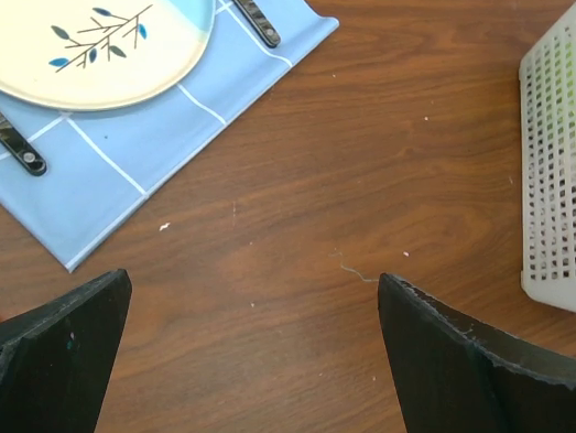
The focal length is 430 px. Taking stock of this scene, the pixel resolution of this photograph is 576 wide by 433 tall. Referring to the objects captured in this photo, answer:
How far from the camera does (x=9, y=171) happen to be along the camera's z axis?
271mm

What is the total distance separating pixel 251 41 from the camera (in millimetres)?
362

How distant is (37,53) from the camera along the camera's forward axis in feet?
0.942

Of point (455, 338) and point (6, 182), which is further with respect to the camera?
point (6, 182)

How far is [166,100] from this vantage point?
32.4 centimetres

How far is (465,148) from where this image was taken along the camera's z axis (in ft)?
1.446

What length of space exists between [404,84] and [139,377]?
35.0 cm

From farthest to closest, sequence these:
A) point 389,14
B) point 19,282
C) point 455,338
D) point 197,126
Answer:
point 389,14 → point 197,126 → point 19,282 → point 455,338

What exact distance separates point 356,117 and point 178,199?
0.593 ft

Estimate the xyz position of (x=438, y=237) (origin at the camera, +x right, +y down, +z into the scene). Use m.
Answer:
(0.141, 0.020, 0.407)

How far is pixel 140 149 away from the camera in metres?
0.310

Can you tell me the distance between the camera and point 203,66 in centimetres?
34.1

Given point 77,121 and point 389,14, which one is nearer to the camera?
point 77,121

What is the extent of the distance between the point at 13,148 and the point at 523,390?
1.002 ft

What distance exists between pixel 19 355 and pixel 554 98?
0.482 meters

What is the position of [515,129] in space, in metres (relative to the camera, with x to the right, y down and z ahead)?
(0.251, -0.096, 0.475)

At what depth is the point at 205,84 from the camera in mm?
338

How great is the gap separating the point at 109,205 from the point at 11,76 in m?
0.107

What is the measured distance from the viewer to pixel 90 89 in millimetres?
297

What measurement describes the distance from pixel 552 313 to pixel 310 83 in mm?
340

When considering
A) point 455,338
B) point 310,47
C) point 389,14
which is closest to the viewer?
point 455,338

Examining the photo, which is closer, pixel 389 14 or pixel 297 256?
pixel 297 256

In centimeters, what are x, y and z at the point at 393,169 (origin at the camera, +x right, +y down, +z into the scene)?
(9.8, -4.4, 40.0)
